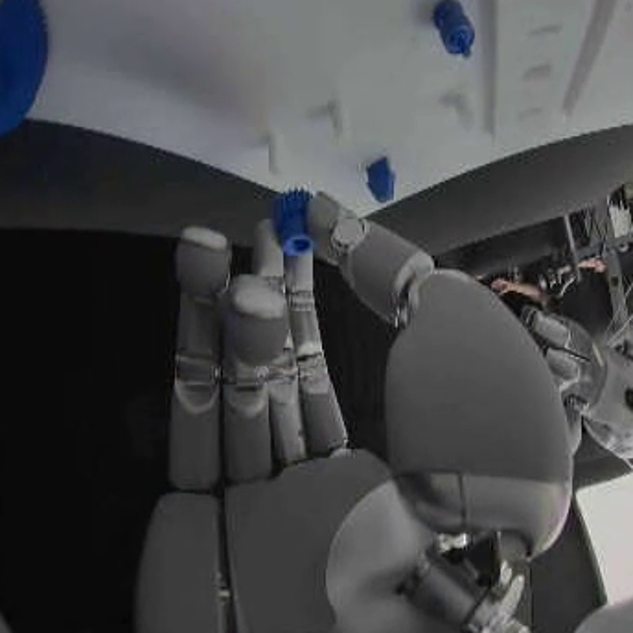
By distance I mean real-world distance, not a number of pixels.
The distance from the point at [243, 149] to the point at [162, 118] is 0.051 m.
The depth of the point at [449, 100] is 0.111 m.
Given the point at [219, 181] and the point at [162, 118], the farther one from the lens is the point at [219, 181].
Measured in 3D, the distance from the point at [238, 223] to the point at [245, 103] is 0.144 m.
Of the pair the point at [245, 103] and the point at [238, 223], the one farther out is the point at [238, 223].
